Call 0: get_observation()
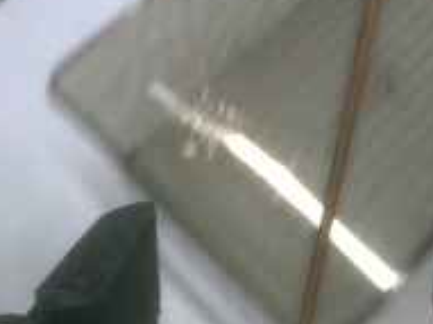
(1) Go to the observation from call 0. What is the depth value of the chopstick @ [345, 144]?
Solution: 25.0 cm.
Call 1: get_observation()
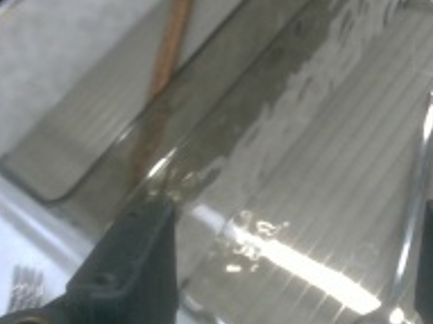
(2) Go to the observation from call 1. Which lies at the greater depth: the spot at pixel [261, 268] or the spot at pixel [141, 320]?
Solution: The spot at pixel [261, 268].
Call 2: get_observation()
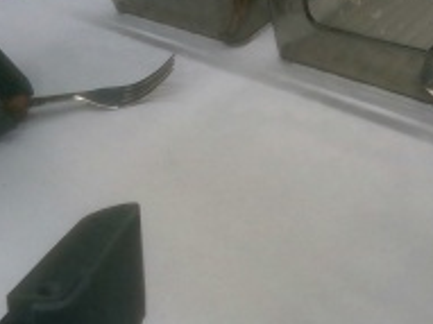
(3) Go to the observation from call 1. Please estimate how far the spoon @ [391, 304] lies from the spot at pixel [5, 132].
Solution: 28.1 cm.
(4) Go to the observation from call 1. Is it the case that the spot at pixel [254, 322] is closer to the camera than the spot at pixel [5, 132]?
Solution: Yes.
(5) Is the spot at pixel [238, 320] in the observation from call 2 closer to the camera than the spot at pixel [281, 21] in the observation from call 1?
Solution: Yes.
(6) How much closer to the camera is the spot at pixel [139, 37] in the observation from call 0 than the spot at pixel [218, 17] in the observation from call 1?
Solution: 15.7 cm.
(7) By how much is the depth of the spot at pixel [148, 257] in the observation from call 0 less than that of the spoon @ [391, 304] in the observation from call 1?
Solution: 13.4 cm.
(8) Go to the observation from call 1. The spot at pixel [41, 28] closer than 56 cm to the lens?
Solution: Yes.
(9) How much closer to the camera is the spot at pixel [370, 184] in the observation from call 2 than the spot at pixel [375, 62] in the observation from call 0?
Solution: 4.4 cm.
